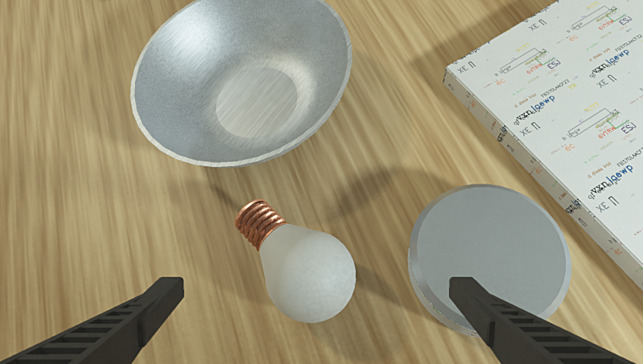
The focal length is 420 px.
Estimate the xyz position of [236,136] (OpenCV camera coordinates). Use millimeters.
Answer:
(-65, -35, 321)

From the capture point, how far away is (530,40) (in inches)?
11.81

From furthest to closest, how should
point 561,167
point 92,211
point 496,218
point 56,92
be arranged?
point 56,92, point 92,211, point 561,167, point 496,218

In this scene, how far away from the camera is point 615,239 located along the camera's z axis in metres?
0.24

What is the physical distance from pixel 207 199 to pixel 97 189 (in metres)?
0.09

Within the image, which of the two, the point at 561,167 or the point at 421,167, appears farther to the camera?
the point at 421,167

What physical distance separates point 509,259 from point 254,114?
8.23 inches

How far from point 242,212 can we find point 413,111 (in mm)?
149

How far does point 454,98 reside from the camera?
311 mm

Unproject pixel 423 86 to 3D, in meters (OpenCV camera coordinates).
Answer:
(0.078, -0.074, 0.320)

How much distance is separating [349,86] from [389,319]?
17.8 cm

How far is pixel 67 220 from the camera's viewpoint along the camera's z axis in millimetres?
318

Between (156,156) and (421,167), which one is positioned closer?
(421,167)

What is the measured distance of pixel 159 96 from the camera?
0.32m

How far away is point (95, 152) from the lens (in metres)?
0.34

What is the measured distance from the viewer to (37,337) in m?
0.28

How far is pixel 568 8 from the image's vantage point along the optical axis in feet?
1.01
